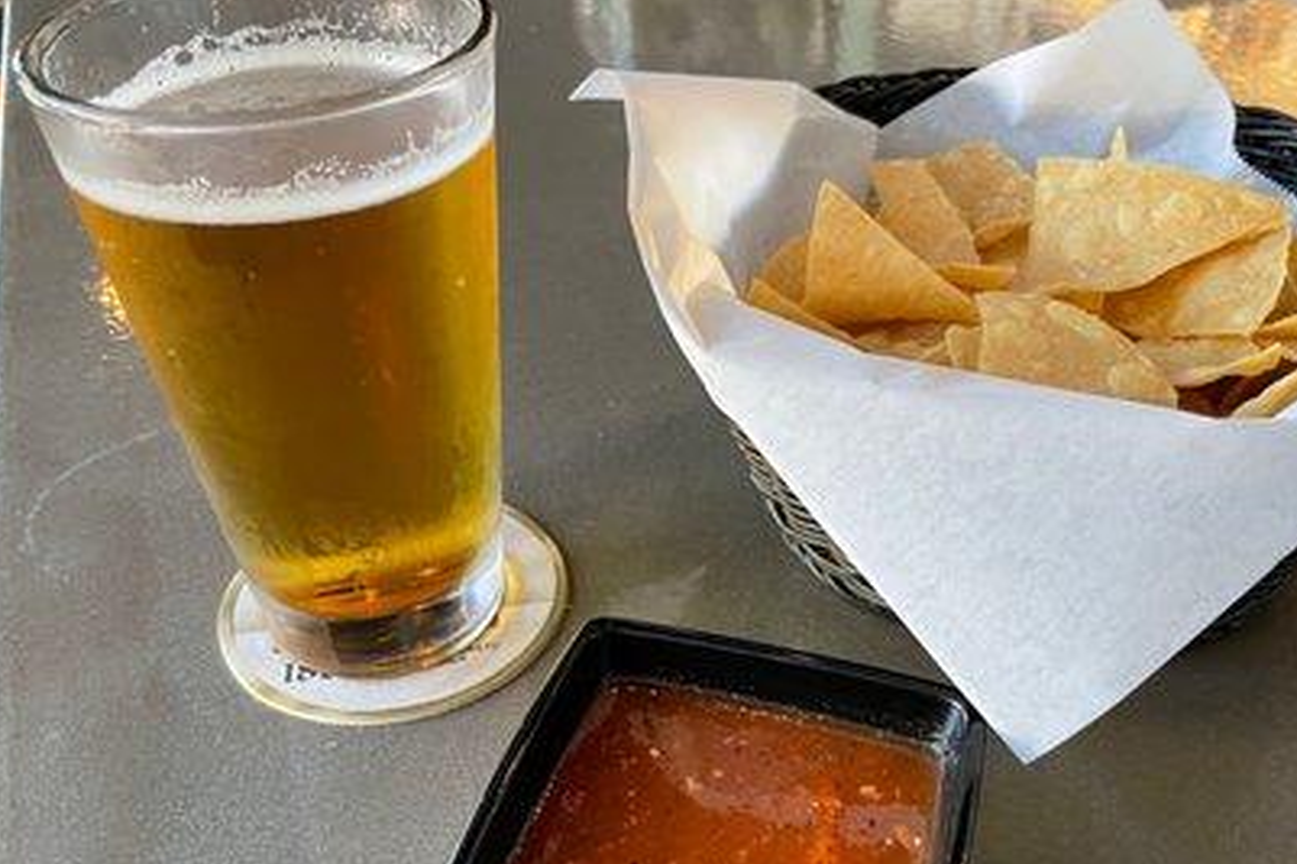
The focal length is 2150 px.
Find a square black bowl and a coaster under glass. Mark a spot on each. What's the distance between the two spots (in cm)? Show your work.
Square black bowl: at (752, 684), depth ≈ 48.7 cm
Coaster under glass: at (412, 684), depth ≈ 52.0 cm
Gap across the image ≈ 8.1 cm
Depth gap = 52.0 - 48.7 = 3.3 cm
Straight-line distance = sqrt(gap across the image^2 + depth gap^2) = sqrt(8.1^2 + 3.3^2) = 8.7 cm
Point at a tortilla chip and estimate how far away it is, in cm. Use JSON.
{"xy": [1133, 221], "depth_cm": 56.7}
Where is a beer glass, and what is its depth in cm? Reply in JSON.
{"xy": [308, 276], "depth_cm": 45.4}
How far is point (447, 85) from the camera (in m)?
0.452
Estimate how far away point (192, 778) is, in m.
0.502
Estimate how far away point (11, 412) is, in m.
0.622
